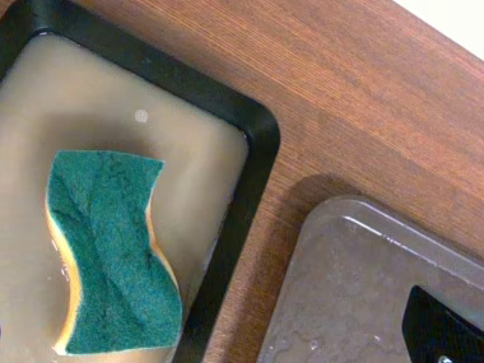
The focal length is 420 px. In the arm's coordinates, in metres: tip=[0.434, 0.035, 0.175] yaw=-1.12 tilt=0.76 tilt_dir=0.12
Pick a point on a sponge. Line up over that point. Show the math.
Sponge: at (124, 311)
Spot straight below the gripper: (123, 289)
Gap right in the image ≈ 0.001 m
Gap up in the image ≈ -0.012 m
Image right, in the arm's axes = (cos(yaw), sin(yaw)) = (cos(-1.12), sin(-1.12)) = (0.436, -0.900)
Image up, in the arm's axes = (-sin(yaw), cos(yaw)) = (0.900, 0.436)
Move = gap right × image right + gap up × image up = 0.001 × (0.436, -0.900) + (-0.012) × (0.900, 0.436) = (-0.010, -0.006) m
Target = tip + move = (0.434, 0.035) + (-0.010, -0.006) = (0.424, 0.029) m
Distance to move = √((-0.010)² + (-0.006)²) = 0.012 m
Lined up already (within 0.02 m)? 0.012 < 0.02, so yes
